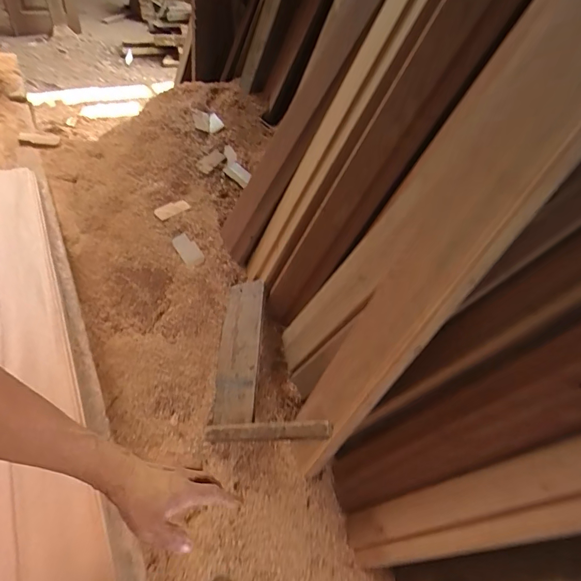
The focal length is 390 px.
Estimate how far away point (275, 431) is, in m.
0.83
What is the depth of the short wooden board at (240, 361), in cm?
100.5
